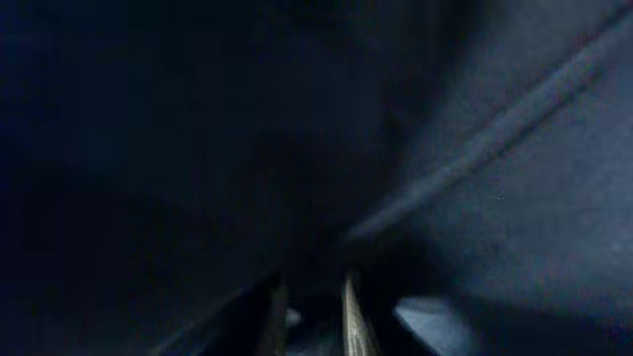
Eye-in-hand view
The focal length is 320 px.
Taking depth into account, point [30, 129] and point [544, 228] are 17.3 centimeters apart.
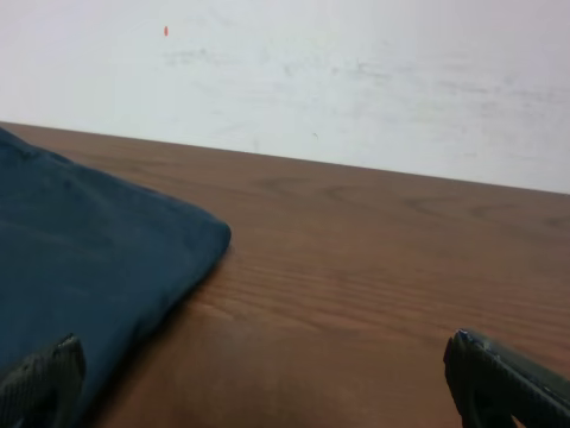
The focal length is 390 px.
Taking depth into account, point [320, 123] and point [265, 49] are 13.2 centimeters apart.
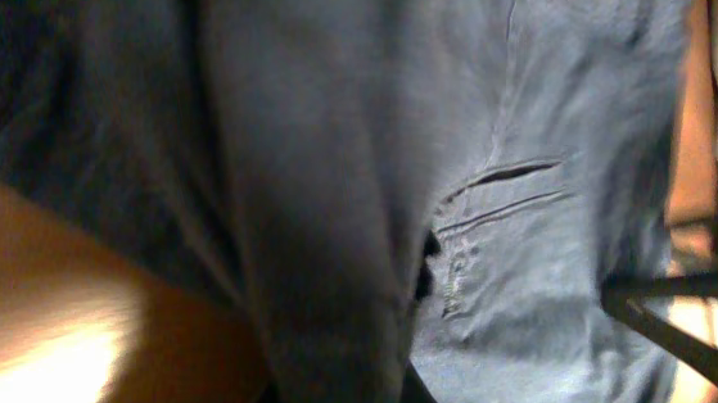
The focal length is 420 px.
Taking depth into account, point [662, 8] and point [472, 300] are 24.0 centimeters apart.
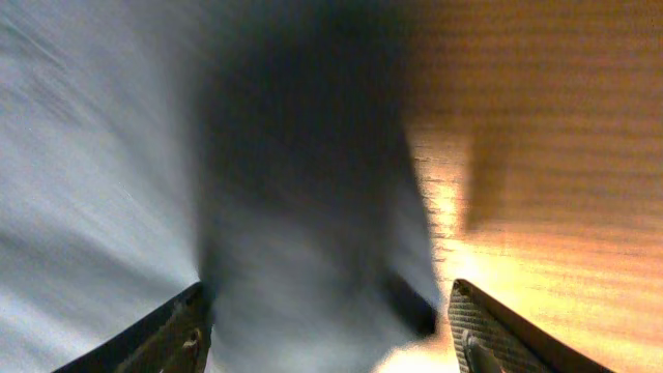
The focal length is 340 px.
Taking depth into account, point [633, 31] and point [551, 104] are 2.1 centimeters apart.
